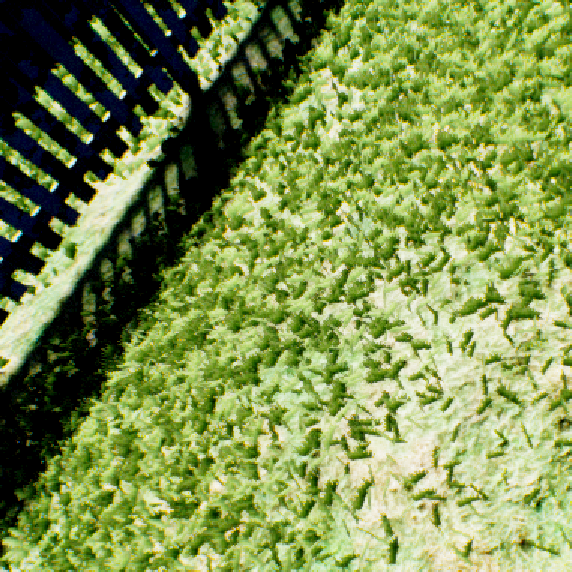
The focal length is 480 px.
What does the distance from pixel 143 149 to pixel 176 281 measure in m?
1.56

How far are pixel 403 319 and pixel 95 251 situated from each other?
250 cm

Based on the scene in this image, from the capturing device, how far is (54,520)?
2.65 metres

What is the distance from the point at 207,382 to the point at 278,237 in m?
0.91

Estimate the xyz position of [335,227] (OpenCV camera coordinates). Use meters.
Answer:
(0.29, -0.32, 2.72)

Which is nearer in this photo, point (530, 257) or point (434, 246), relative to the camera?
point (530, 257)

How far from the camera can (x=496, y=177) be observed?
2282 mm

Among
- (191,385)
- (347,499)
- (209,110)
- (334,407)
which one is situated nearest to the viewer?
(347,499)

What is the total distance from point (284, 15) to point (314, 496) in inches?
147

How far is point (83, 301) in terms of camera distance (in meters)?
3.43

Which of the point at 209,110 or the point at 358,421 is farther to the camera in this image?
the point at 209,110

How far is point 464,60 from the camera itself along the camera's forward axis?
2.79 metres

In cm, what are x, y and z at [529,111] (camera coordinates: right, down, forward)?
(125, -88, 239)

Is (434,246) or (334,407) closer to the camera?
(334,407)

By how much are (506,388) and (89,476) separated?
220 cm

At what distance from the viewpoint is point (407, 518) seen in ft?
5.76

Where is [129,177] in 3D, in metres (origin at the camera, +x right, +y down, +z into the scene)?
(-1.16, -0.81, 4.06)

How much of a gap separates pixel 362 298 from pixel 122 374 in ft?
5.00

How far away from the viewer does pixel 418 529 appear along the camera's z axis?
1.72m

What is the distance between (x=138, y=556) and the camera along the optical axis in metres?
2.23

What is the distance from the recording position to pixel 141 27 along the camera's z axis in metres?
3.80

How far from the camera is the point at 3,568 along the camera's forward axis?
270 cm

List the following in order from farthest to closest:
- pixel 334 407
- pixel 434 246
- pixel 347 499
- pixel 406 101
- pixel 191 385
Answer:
pixel 406 101
pixel 191 385
pixel 434 246
pixel 334 407
pixel 347 499
